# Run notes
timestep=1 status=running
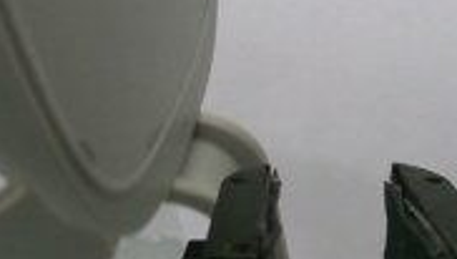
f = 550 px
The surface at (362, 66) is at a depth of 10.8 inches.
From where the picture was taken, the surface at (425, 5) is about 12.0 inches away.
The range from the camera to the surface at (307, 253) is 7.9 inches.
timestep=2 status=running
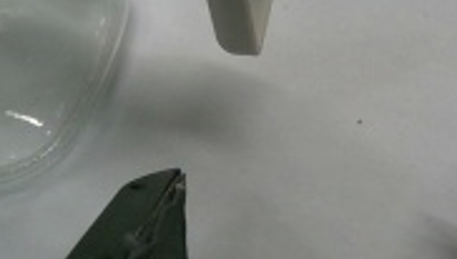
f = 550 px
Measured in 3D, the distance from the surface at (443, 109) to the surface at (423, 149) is 0.5 inches.
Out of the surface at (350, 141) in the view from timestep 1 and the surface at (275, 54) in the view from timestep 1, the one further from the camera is the surface at (275, 54) in the view from timestep 1.
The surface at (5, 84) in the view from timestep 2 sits 5.7 inches from the camera.
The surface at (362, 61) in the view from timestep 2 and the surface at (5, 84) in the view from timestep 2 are 3.5 inches apart.
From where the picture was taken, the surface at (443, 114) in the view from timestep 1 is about 9.6 inches away.
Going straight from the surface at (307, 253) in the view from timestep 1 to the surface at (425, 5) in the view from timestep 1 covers 6.9 inches.
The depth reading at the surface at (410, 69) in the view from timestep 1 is 10.5 inches.
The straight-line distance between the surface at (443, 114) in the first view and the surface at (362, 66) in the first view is 2.0 inches.
